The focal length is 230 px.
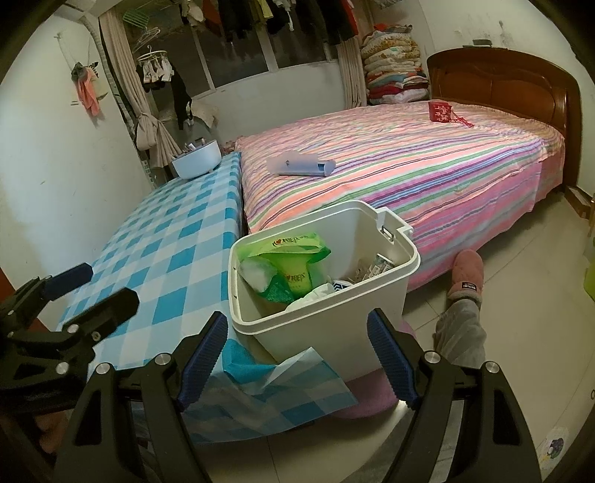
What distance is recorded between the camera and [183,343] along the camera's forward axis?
0.085 meters

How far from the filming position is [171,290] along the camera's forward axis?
0.990 feet

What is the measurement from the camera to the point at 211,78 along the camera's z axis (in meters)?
2.012

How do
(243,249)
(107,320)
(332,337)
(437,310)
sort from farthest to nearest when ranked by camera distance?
(437,310) > (243,249) > (332,337) > (107,320)

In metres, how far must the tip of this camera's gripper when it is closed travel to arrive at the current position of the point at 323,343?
0.150

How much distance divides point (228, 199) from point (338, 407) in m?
0.501

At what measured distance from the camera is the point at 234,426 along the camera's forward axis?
0.265m

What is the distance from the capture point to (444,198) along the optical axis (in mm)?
469

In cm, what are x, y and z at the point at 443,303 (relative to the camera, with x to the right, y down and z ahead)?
(46.9, 16.4, 61.3)

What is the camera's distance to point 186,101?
1.542 metres

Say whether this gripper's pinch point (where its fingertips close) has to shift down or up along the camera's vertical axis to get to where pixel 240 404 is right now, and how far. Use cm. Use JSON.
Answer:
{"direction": "down", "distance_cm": 14.7}

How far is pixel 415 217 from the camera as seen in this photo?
1.537 feet

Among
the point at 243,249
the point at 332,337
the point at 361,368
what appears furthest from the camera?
the point at 361,368

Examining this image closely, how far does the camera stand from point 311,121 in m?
1.278

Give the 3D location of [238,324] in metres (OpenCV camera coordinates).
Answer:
(-0.058, 0.071, 0.213)

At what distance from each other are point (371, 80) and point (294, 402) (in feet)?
10.153

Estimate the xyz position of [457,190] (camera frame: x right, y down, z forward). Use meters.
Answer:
(0.412, -0.161, 0.466)

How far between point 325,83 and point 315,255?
302.2cm

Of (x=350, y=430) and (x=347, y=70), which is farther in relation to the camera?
(x=347, y=70)

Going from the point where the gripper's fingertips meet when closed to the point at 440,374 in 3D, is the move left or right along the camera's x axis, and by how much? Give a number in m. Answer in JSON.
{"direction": "right", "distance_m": 0.051}

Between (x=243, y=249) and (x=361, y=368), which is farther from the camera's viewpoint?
(x=361, y=368)

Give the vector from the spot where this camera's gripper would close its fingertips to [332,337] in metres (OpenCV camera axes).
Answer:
(0.040, 0.064, 0.124)

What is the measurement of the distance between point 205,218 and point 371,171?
0.373 metres

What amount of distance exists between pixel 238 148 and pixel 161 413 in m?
1.419

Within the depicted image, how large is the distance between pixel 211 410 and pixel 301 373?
130mm

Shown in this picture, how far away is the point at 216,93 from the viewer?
212.6 cm

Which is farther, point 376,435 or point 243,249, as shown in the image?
point 376,435
